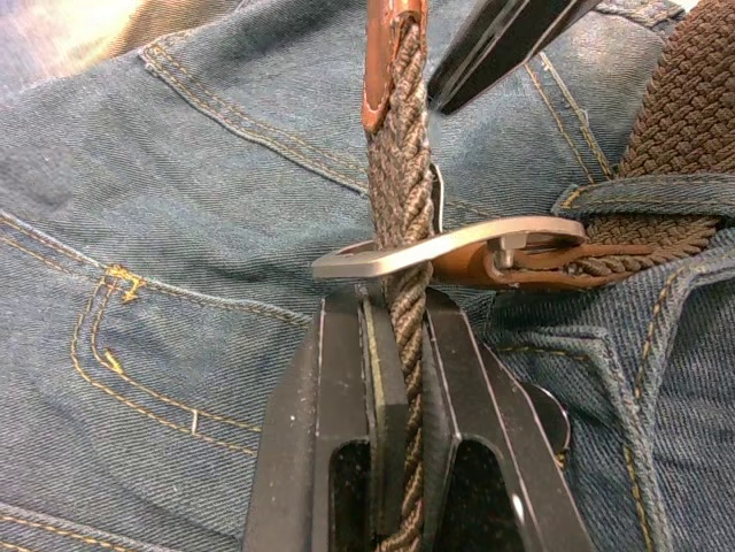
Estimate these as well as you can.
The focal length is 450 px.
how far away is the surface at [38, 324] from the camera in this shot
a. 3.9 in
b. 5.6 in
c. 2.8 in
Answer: b. 5.6 in
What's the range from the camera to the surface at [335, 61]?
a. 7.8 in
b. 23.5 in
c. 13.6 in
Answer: a. 7.8 in
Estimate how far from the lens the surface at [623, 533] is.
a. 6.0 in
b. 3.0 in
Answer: b. 3.0 in
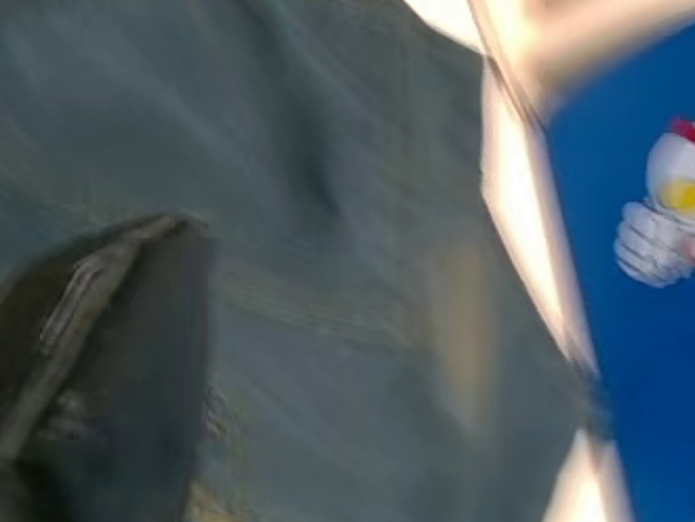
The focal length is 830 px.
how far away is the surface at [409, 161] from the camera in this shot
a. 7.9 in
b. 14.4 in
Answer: b. 14.4 in
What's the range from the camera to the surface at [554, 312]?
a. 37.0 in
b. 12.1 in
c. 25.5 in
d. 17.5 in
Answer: d. 17.5 in
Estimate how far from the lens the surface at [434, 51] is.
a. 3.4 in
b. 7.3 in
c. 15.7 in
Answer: c. 15.7 in
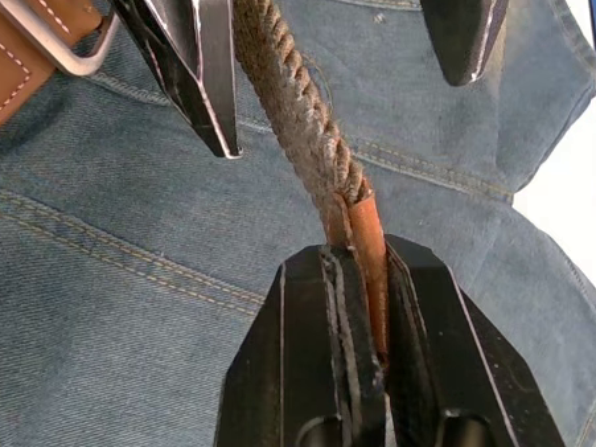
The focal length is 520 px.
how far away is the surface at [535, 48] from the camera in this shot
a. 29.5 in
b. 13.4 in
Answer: b. 13.4 in
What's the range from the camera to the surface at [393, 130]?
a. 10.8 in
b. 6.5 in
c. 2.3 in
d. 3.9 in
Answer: a. 10.8 in
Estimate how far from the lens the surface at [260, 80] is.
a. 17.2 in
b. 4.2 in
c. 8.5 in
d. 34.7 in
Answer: b. 4.2 in
